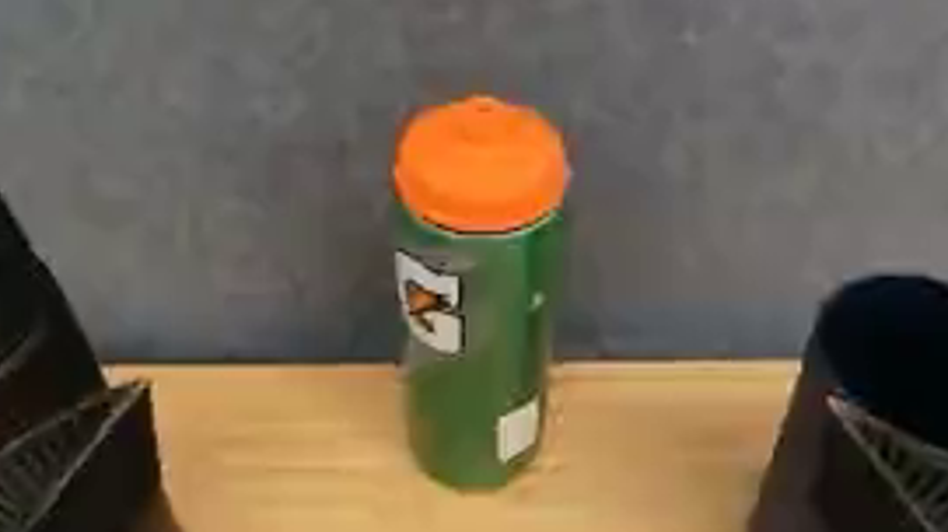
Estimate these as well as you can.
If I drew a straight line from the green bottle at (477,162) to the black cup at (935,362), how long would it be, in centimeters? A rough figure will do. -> around 21 centimeters
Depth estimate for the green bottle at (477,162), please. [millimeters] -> around 324 millimeters
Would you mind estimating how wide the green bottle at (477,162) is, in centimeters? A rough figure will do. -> around 7 centimeters
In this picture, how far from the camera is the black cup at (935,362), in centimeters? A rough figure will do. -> around 35 centimeters
